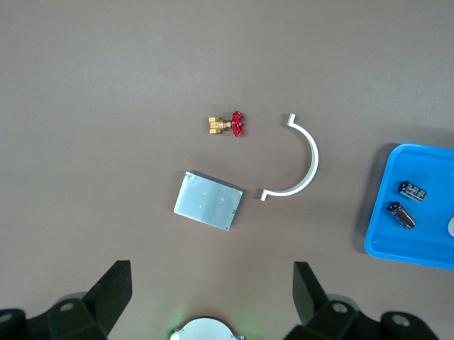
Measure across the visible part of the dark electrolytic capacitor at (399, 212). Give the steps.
True size: about 7.1 cm
Edge pixels: (391, 203), (413, 227)
Apparent size = sqrt((413 - 391)^2 + (227 - 203)^2) = 33 px
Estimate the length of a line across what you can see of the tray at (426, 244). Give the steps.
True size: about 26.6 cm
Edge pixels: (407, 262), (427, 145)
Apparent size = sqrt((427 - 407)^2 + (262 - 145)^2) = 119 px
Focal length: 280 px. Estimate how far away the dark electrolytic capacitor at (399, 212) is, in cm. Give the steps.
Depth = focal length * true size / apparent size = 280 * 7.1 / 33 = 60.2 cm
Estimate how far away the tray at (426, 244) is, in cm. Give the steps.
Depth = focal length * true size / apparent size = 280 * 26.6 / 119 = 62.6 cm
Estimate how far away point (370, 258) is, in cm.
65.2
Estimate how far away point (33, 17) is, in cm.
57.3
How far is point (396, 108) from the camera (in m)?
0.579
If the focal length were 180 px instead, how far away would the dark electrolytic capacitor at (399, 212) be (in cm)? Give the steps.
Depth = focal length * true size / apparent size = 180 * 7.1 / 33 = 38.7 cm
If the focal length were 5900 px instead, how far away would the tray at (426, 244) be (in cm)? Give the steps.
Depth = focal length * true size / apparent size = 5900 * 26.6 / 119 = 1318.8 cm
